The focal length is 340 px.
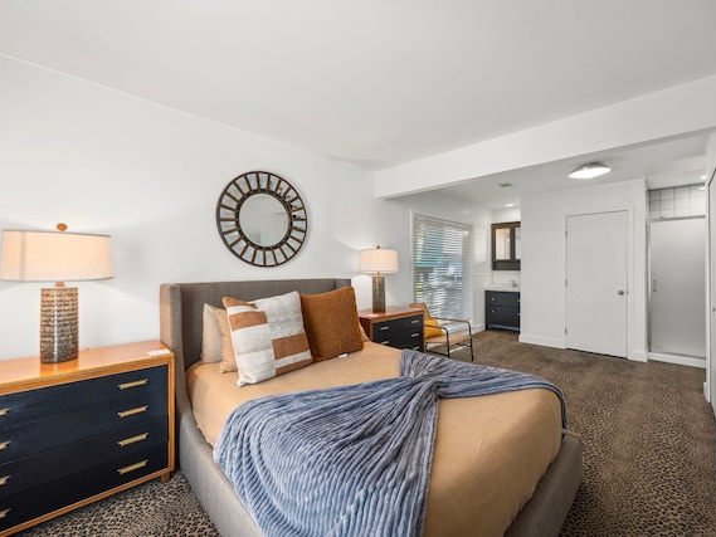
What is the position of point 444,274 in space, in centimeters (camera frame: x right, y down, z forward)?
(144, 10, 556)

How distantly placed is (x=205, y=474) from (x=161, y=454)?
1.60 ft

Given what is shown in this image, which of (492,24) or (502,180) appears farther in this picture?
(502,180)

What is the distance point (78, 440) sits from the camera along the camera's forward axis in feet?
5.70

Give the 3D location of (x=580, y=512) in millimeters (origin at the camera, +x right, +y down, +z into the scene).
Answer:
(1161, 1271, 1745)

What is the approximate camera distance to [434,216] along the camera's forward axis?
17.0ft

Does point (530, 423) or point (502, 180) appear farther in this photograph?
point (502, 180)

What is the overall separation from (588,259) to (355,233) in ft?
11.2

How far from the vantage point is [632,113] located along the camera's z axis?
7.89 feet

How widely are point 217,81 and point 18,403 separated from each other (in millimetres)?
2057

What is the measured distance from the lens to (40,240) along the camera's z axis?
1718mm

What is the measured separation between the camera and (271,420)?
145 centimetres

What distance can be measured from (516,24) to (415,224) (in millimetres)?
3280

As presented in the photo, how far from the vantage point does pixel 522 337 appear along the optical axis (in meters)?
5.42

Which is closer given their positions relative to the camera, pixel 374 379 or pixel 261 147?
pixel 374 379

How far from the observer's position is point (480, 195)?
18.0 feet

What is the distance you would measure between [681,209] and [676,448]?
365 centimetres

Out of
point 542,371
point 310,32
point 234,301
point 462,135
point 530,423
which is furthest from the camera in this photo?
point 542,371

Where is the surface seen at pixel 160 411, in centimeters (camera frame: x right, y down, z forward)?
(-116, 84, 200)

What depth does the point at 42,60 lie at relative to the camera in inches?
79.2

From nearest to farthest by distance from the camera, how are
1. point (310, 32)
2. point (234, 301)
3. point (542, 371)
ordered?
point (310, 32) < point (234, 301) < point (542, 371)

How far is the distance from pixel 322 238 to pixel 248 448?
2409 mm

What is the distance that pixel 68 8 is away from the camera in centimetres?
159
